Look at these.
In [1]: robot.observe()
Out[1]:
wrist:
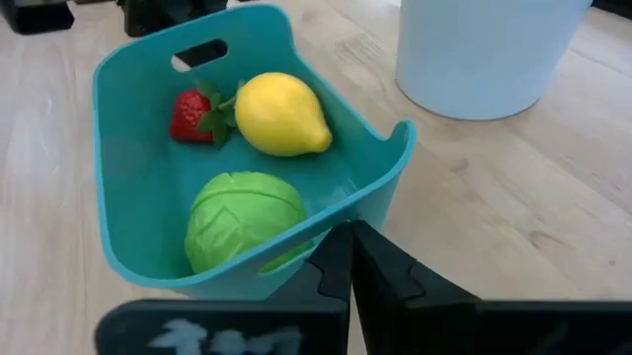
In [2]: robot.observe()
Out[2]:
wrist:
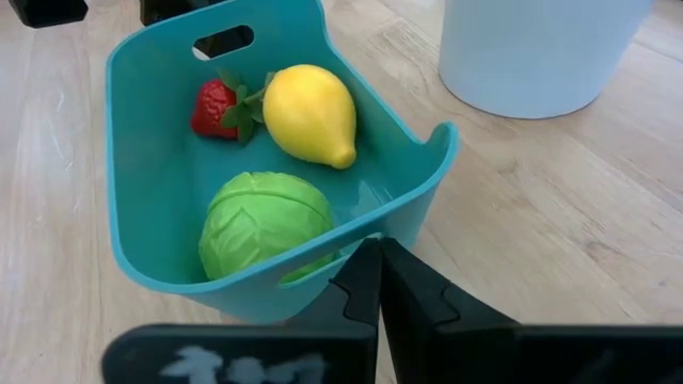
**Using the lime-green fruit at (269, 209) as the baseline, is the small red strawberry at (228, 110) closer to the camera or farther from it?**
Farther.

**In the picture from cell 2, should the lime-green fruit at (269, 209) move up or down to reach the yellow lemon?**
Up.

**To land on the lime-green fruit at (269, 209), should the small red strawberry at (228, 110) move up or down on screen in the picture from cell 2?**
Down.

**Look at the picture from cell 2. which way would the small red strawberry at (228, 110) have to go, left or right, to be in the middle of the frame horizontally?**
Right.

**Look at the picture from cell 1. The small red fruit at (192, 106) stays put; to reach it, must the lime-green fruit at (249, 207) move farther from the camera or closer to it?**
Farther.

